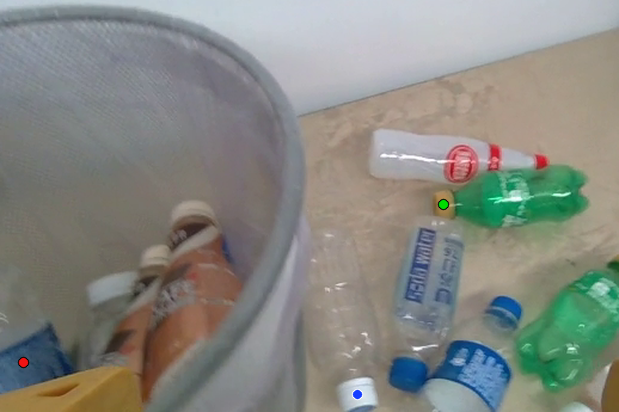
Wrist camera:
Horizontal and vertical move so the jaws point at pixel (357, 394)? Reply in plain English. Slide 0.3 inches left and 8.4 inches down.
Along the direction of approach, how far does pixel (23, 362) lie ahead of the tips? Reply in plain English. 5.5 inches ahead.
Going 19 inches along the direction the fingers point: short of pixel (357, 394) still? No.
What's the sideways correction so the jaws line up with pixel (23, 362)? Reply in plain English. 8.2 inches left.
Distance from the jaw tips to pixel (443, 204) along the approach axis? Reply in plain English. 14.4 inches from the fingertips.
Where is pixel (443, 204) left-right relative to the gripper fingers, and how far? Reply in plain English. Estimate: 3.1 inches right.
